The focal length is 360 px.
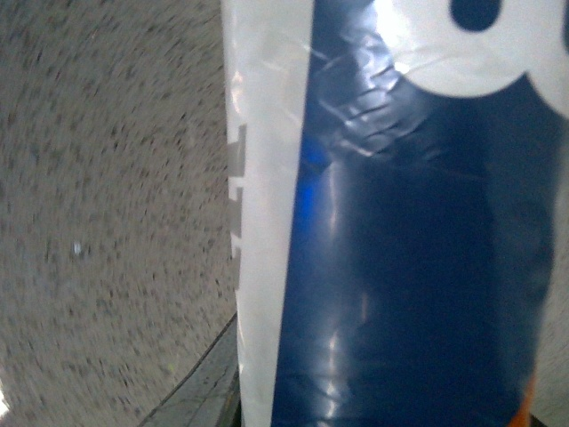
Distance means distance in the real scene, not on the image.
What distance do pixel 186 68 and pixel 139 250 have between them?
0.09 m

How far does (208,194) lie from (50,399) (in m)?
0.11

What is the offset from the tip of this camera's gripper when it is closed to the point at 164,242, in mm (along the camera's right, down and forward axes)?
(-63, -11, 61)

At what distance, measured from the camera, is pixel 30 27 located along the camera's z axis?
0.14 m

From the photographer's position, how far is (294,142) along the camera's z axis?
0.07 m

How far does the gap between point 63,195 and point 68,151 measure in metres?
0.02

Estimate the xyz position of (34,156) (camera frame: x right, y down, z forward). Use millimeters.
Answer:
(-103, -25, 145)

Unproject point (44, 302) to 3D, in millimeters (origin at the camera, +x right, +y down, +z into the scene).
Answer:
(-100, 35, 146)

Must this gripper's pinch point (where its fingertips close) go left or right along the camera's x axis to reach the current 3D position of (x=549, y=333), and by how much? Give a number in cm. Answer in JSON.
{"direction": "right", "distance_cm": 16.7}

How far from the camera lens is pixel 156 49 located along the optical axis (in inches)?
6.28

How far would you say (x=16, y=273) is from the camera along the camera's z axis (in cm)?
14.3

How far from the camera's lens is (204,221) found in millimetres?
168

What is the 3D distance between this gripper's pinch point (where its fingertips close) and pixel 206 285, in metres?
0.08

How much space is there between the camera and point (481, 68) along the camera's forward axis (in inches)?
2.93

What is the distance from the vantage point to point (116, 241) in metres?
0.16

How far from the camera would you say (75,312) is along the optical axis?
150mm

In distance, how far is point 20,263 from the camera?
5.65 inches

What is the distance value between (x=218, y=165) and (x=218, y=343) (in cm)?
10.9

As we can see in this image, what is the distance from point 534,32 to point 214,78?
127mm

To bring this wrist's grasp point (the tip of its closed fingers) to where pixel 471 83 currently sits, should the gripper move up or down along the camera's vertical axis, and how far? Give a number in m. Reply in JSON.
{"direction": "up", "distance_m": 0.050}

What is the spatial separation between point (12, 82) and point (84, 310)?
98 mm

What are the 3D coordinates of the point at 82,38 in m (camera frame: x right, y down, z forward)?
(-0.087, -0.077, 0.150)
